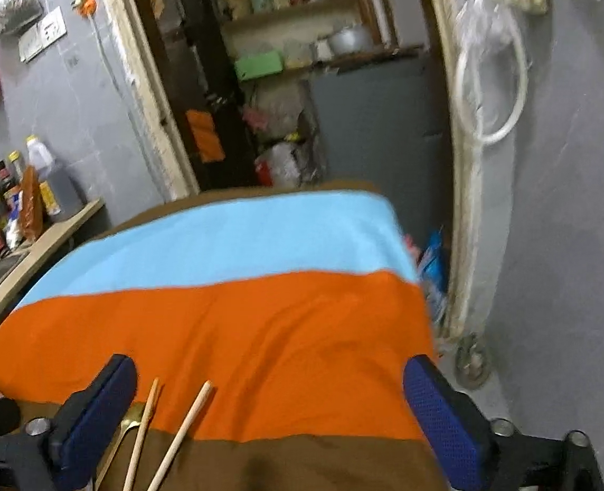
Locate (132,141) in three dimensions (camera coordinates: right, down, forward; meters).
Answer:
(-0.399, -0.258, 0.676)

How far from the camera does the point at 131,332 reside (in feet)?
0.856

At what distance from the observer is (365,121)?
99.5cm

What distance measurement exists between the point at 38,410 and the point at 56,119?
762 millimetres

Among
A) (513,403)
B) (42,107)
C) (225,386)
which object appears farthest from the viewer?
(513,403)

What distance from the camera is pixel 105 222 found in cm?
78.9

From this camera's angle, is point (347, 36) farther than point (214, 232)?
Yes

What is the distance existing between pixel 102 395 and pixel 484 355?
114.2 centimetres

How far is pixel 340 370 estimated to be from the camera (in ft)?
0.674

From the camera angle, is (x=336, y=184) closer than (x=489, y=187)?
Yes

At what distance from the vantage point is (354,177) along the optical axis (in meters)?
1.102

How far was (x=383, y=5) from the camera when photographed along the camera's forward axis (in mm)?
1351

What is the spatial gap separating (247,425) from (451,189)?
86.7 centimetres

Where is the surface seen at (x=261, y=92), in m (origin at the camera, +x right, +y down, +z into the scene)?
(-0.225, -0.934, 1.809)

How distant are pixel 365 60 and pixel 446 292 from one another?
2.698ft

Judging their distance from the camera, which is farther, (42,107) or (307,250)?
(42,107)

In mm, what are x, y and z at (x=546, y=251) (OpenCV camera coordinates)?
(551, 4, 573)

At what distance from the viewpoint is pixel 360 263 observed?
0.296m

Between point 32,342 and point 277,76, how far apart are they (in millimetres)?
1875

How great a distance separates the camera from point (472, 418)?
0.071m

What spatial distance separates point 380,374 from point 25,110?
100.7cm

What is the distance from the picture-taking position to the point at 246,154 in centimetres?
154.4

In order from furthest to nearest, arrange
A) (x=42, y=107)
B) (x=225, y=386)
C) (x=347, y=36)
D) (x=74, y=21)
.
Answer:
(x=347, y=36) → (x=42, y=107) → (x=74, y=21) → (x=225, y=386)
